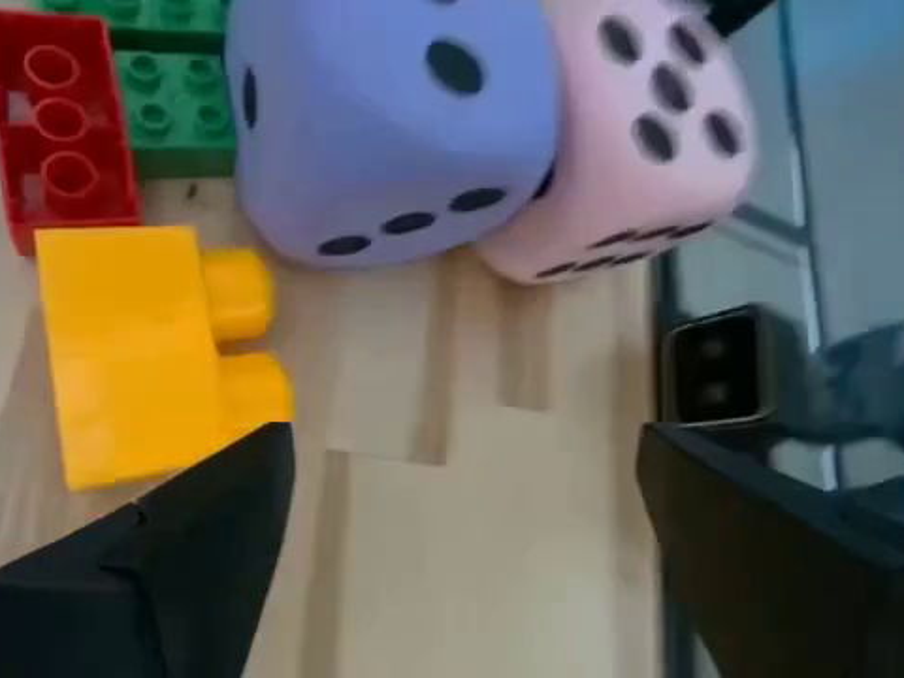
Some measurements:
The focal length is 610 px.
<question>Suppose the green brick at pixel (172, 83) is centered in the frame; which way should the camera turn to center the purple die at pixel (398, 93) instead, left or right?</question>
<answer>right</answer>
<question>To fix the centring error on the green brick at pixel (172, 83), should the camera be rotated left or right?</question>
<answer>left</answer>
